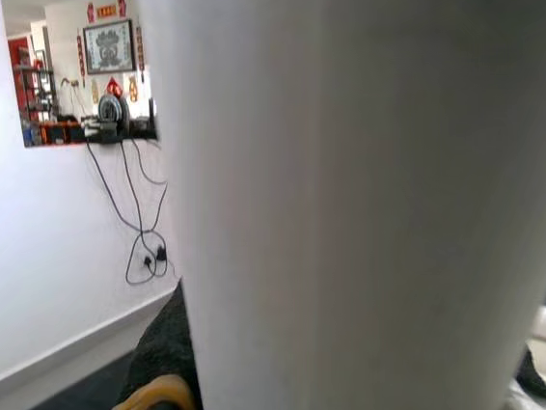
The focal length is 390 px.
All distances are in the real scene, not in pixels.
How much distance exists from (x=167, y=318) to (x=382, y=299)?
0.048m

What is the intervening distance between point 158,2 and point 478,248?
4.7cm

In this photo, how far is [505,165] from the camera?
43mm

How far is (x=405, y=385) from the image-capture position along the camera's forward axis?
0.179 ft

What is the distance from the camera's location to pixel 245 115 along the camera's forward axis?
0.043m

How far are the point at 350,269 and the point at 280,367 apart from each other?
0.019 m

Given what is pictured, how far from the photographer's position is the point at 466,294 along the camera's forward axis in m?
0.049

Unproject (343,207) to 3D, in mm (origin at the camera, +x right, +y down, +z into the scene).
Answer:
(8, 0, 44)

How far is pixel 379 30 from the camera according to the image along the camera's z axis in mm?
39

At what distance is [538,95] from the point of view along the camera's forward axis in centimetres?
4.1

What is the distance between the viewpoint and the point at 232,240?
50 millimetres

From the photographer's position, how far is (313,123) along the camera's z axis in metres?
0.042

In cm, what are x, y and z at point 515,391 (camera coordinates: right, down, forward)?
(3.9, 3.0, 6.3)

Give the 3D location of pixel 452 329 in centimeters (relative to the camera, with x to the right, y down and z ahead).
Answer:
(2.4, 1.6, 5.1)

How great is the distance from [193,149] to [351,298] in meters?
0.027

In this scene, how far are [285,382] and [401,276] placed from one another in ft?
0.078

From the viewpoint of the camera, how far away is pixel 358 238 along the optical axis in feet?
0.150
